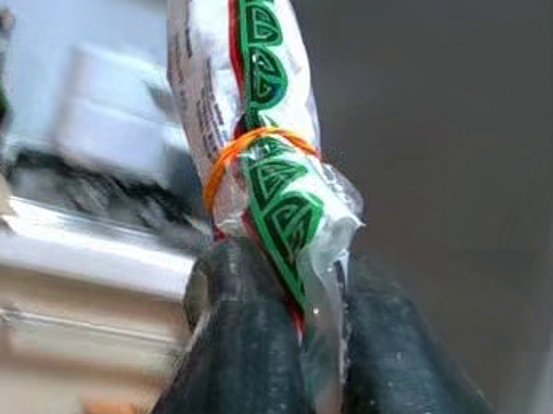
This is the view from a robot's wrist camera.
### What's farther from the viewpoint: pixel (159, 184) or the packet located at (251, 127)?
Probably pixel (159, 184).

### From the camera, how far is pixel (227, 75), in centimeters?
12.1 cm from the camera.

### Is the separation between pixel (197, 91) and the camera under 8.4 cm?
nope

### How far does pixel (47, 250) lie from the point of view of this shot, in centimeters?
It's roughly 62.8 cm from the lens.

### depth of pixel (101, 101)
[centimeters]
Roughly 93.4 cm from the viewpoint.

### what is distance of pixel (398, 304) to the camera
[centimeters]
Around 7.0 cm.

